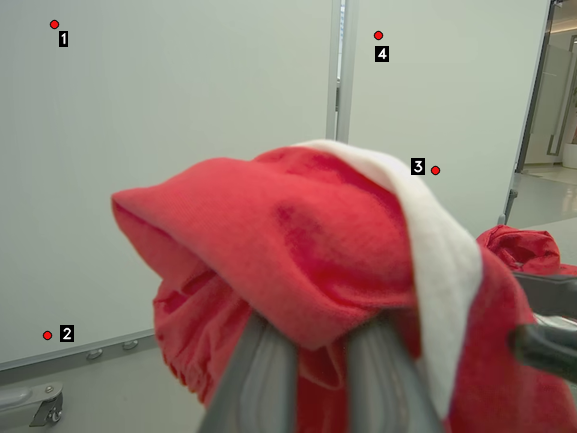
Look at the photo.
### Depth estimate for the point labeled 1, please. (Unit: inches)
22.0 inches.

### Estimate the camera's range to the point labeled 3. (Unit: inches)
43.2 inches.

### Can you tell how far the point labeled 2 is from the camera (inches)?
28.8 inches.

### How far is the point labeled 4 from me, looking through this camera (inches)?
32.9 inches.

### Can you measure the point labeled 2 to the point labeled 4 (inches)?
46.6 inches.

